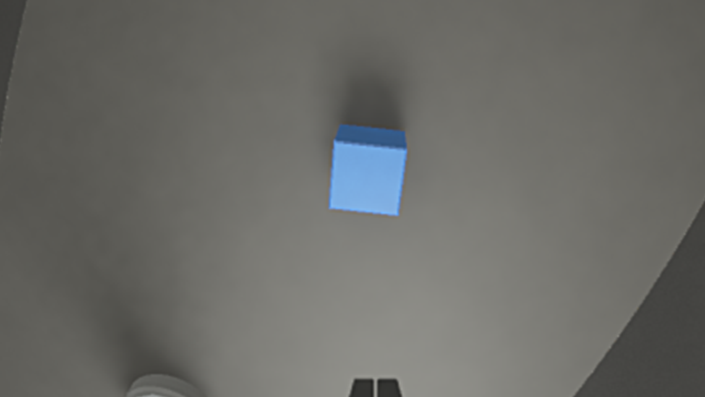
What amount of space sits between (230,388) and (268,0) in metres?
0.32

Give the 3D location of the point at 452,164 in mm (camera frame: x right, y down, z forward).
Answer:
(67, -22, 343)

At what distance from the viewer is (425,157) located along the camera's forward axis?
34.3 centimetres

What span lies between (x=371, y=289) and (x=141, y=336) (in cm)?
20.4

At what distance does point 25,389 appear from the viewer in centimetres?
46.0

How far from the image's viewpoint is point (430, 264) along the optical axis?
372mm

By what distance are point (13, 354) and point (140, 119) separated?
306 millimetres

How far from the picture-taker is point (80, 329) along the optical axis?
16.51 inches

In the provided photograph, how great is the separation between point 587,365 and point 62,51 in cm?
48.3

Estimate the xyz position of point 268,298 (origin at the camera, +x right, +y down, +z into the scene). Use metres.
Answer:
(-0.064, 0.076, 0.391)

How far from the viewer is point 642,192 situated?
1.121ft

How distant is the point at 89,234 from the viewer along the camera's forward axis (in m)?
0.38

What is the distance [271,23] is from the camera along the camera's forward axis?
1.038 feet

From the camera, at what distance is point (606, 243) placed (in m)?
0.36
